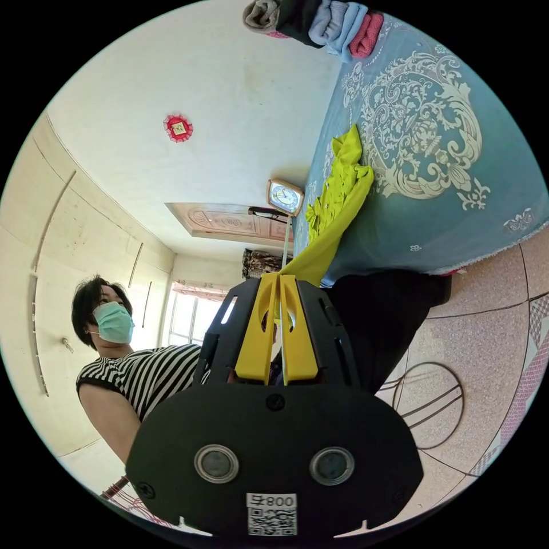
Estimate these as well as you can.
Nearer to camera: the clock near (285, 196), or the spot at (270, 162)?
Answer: spot at (270, 162)
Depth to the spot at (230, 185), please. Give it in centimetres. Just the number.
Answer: 139
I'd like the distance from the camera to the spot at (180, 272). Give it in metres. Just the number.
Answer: 3.49
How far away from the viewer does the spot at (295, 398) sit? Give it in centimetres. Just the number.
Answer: 5
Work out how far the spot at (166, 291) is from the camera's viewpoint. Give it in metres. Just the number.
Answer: 3.29
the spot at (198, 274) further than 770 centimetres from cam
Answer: no
